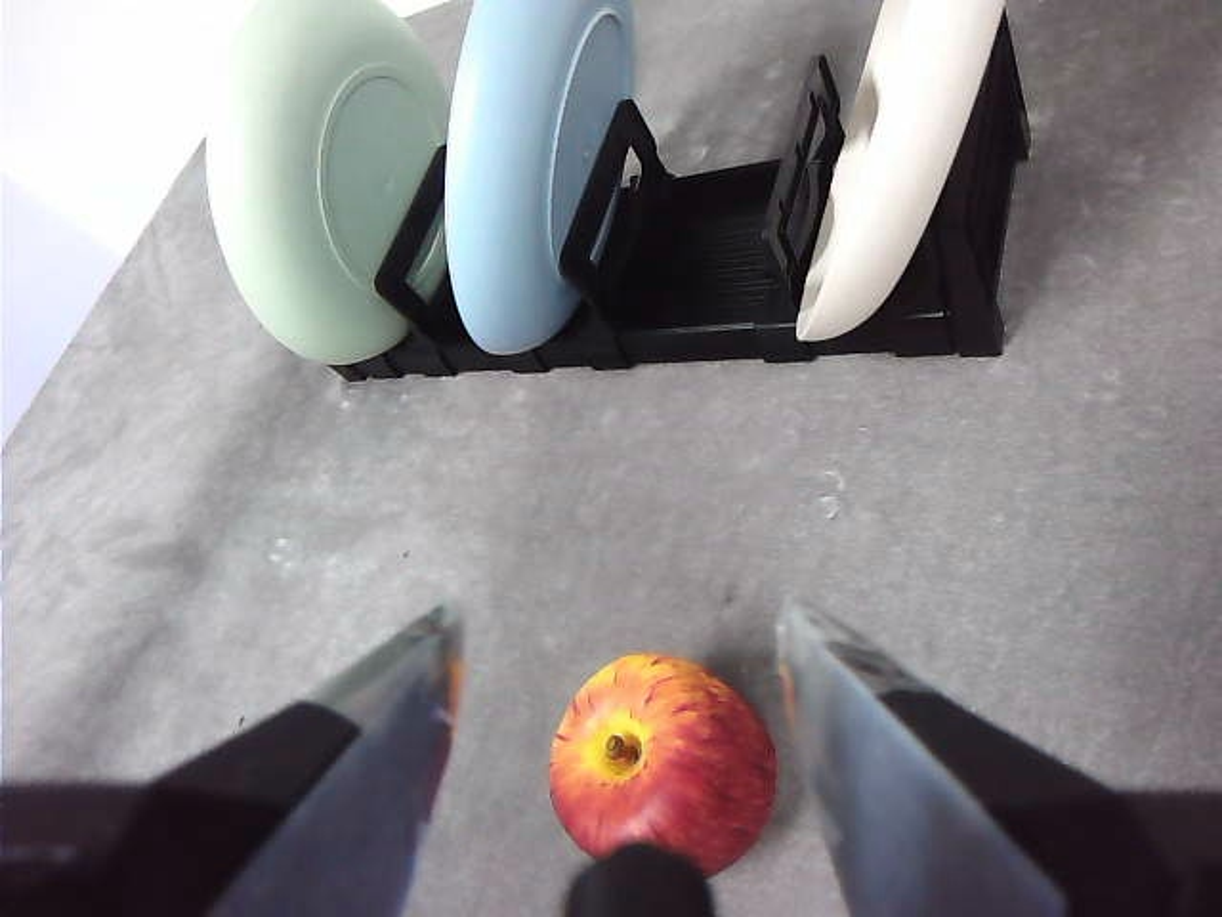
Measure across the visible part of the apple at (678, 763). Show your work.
Physical size ≈ 7.4 cm
Edge pixels: (552, 743), (775, 779)
Apparent size = sqrt((775 - 552)^2 + (779 - 743)^2) = 226 px
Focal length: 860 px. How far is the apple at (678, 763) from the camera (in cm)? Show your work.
Depth = focal length * physical size / apparent size = 860 * 7.4 / 226 = 28.2 cm
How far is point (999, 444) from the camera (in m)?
0.328
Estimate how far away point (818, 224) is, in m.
0.388
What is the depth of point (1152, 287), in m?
0.329
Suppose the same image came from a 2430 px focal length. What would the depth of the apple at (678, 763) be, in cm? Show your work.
Depth = focal length * physical size / apparent size = 2430 * 7.4 / 226 = 79.6 cm
